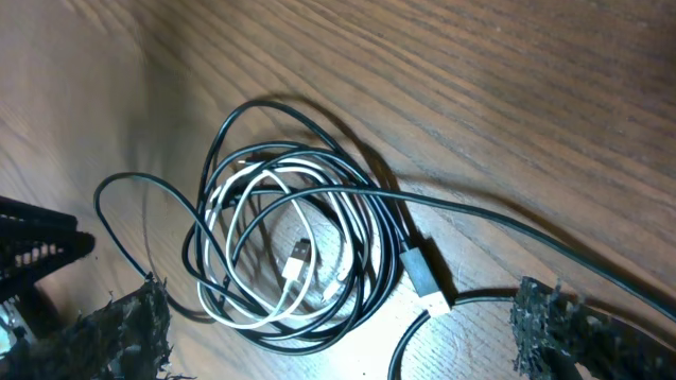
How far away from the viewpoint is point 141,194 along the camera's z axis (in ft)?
1.070

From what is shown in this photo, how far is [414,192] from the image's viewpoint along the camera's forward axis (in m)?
0.197

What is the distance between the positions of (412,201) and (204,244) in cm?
17.1

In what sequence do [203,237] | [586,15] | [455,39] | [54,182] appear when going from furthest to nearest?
[54,182] → [203,237] → [455,39] → [586,15]

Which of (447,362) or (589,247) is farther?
(447,362)

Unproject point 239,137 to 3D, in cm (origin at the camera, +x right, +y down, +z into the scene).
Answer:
(-7.4, -3.9, 25.6)

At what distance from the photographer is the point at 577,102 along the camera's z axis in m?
0.155

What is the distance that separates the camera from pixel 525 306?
0.084 meters

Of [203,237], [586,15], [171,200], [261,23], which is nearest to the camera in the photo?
[586,15]

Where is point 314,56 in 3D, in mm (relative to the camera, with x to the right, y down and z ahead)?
(-15, -84, 216)

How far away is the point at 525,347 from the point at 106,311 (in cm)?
9.9

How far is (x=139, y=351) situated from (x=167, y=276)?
27.0 cm

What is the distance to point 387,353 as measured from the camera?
220mm

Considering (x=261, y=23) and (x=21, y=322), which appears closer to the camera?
(x=261, y=23)

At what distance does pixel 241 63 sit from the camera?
0.807 ft

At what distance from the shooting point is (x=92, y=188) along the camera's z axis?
0.368 metres

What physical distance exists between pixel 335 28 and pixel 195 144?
0.149 m

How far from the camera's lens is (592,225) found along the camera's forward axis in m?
0.159

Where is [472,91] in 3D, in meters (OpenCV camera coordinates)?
(0.069, -0.050, 0.176)

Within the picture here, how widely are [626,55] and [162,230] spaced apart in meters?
0.346

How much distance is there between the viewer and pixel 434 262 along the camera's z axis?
0.647ft

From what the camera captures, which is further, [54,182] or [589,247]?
[54,182]

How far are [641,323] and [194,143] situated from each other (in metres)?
0.299
